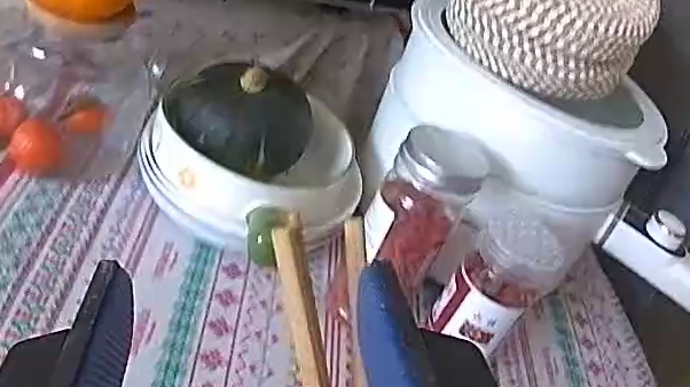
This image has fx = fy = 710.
Operator: Let's figure out how wide the squash seen at (249, 117) is.
a) 5 centimetres
b) 10 centimetres
c) 21 centimetres
d) 43 centimetres
Robot: b
Operator: Now find how far the wooden chopstick seen at (287, 241) is from the squash seen at (249, 117).
a) 12 centimetres
b) 26 centimetres
Robot: b
Operator: Please report the distance between the lens and the squash seen at (249, 117).
a) 50 centimetres
b) 190 centimetres
c) 98 centimetres
Robot: a
